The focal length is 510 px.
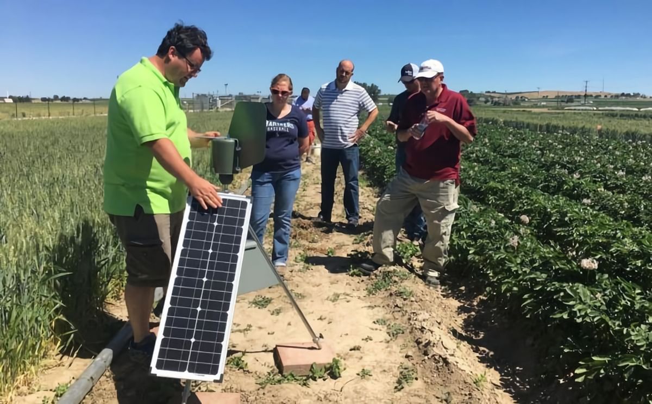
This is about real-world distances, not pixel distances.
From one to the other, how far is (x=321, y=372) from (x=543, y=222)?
12.8 ft

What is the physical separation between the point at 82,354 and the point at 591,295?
3227 millimetres

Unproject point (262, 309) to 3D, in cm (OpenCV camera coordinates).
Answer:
(-52, 88, 420)

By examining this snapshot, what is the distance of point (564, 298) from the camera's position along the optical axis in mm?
3207

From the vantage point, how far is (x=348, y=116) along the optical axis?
20.5ft

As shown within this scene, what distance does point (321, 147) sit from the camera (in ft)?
21.0

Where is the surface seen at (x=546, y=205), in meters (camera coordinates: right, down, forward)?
(2.63, 0.05, 6.07)

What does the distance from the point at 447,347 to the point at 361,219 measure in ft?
13.0

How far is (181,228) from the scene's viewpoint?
2.54 metres

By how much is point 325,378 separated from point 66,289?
5.75 ft

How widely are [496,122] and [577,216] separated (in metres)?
39.0

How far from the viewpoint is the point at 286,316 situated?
159 inches

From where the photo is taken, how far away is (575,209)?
18.8 ft

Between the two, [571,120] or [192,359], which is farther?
[571,120]

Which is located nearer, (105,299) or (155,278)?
(155,278)

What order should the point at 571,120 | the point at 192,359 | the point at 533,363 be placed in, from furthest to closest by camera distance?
the point at 571,120 → the point at 533,363 → the point at 192,359

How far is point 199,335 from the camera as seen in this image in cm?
246

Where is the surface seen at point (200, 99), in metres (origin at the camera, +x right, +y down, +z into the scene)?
(-10.43, -8.55, 42.31)

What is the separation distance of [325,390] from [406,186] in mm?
2143

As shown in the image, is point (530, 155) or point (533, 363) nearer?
point (533, 363)

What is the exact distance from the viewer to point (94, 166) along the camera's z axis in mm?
7414

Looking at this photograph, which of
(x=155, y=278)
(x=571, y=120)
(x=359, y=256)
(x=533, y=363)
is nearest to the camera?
(x=155, y=278)

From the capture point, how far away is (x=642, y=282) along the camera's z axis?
379 centimetres
